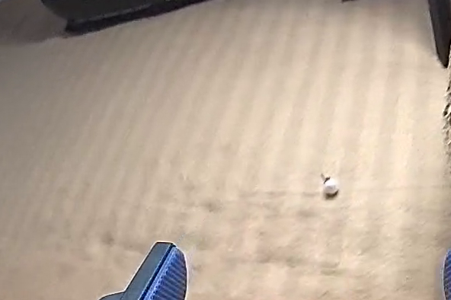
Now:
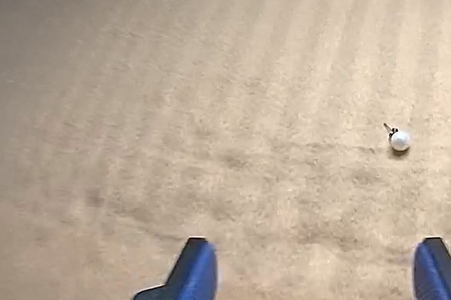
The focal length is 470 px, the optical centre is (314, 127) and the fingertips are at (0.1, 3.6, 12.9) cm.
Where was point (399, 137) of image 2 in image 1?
[330, 183]
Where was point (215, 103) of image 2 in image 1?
[198, 164]
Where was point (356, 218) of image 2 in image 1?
[299, 244]
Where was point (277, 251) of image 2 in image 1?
[243, 270]
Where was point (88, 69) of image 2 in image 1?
[99, 139]
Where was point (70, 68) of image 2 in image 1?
[84, 138]
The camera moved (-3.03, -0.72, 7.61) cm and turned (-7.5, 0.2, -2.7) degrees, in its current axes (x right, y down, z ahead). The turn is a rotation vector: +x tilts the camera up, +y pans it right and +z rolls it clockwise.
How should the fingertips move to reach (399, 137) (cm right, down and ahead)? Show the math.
Same point in image 1: (330, 183)
Lens distortion: small
With the camera's turn undone = (330, 183) rotated by (7.5, -0.2, 2.7) degrees = (327, 122)
Parallax in x = 327 - 399 = -72 px
Pixels from centre = 327 - 314 = 13 px
Depth = (focal length * move right - pixels from centre * move ahead) / parallax = (470 * (-3.03) - 13 * 7.61) / (-72) = (-1424.1 - 98.93) / (-72) = -1523.03 / (-72) = 21.2 cm
Right of the camera = (x - centre x) * depth / focal length = (399 - 314) * 21.2 / 470 = 3.8 cm
Down from the camera = (y - centre y) * depth / focal length = (137 - 127) * 21.2 / 470 = 0.5 cm
Offset = (right, down, depth) - fingertips = (3.8, 0.5, 21.2) - (0.1, 3.6, 12.9) = (3.7, -3.1, 8.3) cm
If I closed now, would that point be between the fingertips? no
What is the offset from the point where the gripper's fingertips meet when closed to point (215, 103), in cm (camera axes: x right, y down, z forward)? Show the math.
Same point in image 1: (198, 164)
Lens distortion: too large to triangulate
Depth by eye ≈ 25.0 cm
Right of the camera = (x - centre x) * depth / focal length = (215 - 314) * 25.0 / 470 = -5.3 cm
Down from the camera = (y - centre y) * depth / focal length = (103 - 127) * 25.0 / 470 = -1.3 cm
Offset = (right, down, depth) - fingertips = (-5.3, -1.3, 25.0) - (0.1, 3.6, 12.9) = (-5.4, -4.9, 12.1) cm
If I closed now, would that point be between the fingertips? no
